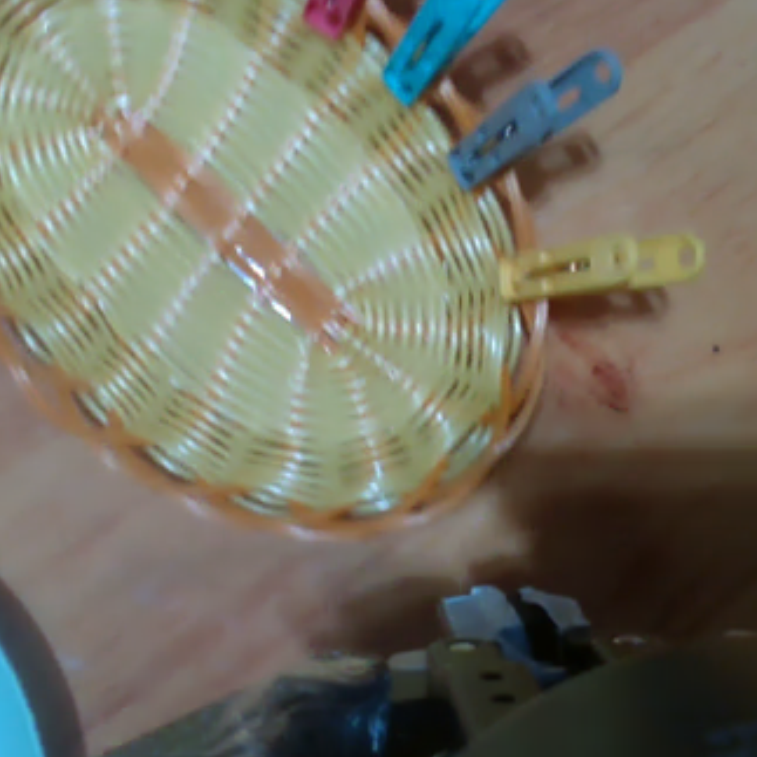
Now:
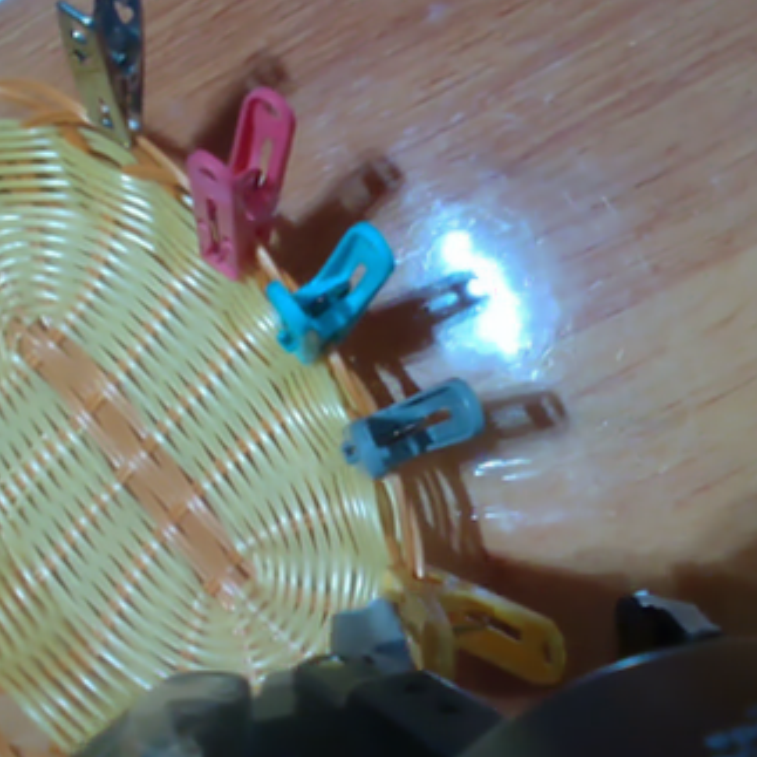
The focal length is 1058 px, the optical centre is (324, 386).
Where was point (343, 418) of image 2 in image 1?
[444, 148]
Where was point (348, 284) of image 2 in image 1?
[465, 11]
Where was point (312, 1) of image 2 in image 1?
out of view
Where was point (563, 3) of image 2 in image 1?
out of view
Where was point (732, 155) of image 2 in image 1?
out of view
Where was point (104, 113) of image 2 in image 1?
out of view
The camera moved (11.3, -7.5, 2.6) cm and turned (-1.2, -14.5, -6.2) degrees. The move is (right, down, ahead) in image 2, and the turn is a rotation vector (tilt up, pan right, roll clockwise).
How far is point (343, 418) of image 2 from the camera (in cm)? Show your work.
Same point in image 1: (444, 148)
Lens distortion: small
Without the rotation = (444, 148) rotated by (1.2, 14.5, 6.2) degrees = (759, 138)
Disparity in x = 759 - 343 = 416 px
Pixels from centre = 759 - 324 = 435 px
Depth = (focal length * move right - pixels from centre * move ahead) / disparity = (1058 * 11.3 - 435 * 2.6) / 416 = (11955.4 - 1131) / 416 = 10824.4 / 416 = 26.0 cm
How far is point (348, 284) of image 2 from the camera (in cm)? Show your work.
Same point in image 1: (465, 11)
Lens distortion: small
Without the rotation = (465, 11) rotated by (1.2, 14.5, 6.2) degrees = (801, -9)
Disparity in x = 801 - 348 = 453 px
Pixels from centre = 801 - 324 = 477 px
Depth = (focal length * move right - pixels from centre * move ahead) / disparity = (1058 * 11.3 - 477 * 2.6) / 453 = (11955.4 - 1240.2) / 453 = 10715.2 / 453 = 23.7 cm
